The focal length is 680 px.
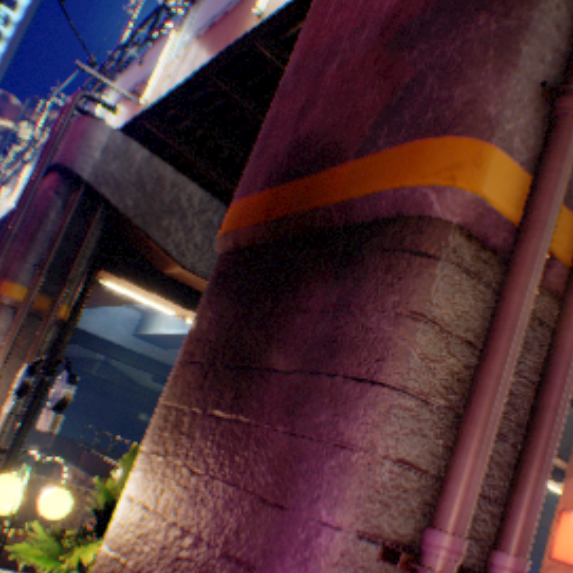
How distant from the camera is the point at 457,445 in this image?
3419mm

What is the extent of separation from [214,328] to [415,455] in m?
2.39

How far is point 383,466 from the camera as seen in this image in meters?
3.50

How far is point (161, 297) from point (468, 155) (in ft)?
50.1

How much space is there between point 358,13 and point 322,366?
10.8 feet

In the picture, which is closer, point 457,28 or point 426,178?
point 426,178

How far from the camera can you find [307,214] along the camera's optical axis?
4.96m

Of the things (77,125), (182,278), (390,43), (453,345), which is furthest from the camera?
(182,278)

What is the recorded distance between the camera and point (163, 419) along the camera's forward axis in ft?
18.3

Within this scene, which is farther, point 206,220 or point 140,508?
point 206,220

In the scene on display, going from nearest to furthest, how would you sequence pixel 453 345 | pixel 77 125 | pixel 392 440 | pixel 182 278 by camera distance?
1. pixel 392 440
2. pixel 453 345
3. pixel 77 125
4. pixel 182 278

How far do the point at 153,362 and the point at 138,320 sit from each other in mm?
3157

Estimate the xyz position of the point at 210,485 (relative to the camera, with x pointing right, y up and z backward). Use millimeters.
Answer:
(-489, -1334, -4483)

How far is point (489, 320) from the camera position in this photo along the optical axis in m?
3.96

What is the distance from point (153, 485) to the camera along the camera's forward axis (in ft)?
17.1

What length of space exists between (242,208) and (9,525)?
368 cm

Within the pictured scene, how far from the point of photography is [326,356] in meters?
4.02

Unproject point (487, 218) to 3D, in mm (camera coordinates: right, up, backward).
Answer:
(1183, 386, -3888)

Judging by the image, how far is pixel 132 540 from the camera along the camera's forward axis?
16.7 ft

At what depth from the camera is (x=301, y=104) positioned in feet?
19.6

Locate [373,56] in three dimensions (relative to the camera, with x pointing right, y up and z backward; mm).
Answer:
(677, 1698, -5205)

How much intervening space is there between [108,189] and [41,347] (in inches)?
155

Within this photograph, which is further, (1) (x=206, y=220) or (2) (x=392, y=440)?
(1) (x=206, y=220)
